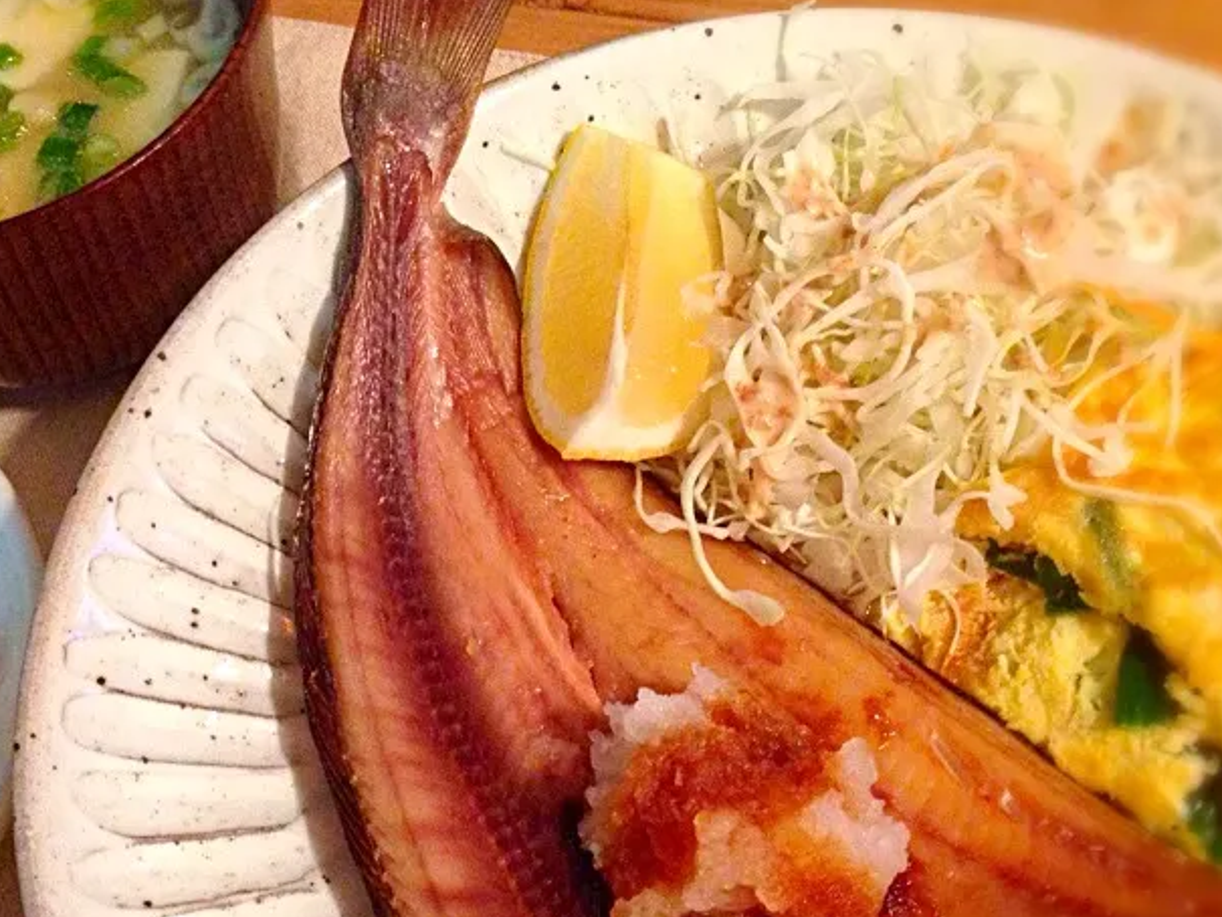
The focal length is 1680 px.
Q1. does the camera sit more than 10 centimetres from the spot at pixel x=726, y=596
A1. yes

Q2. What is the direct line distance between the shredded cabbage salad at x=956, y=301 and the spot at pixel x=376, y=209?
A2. That's roughly 10 centimetres.

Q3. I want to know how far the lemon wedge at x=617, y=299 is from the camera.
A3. It's roughly 29 centimetres from the lens.

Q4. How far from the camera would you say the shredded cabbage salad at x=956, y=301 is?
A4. Its depth is about 29 centimetres.

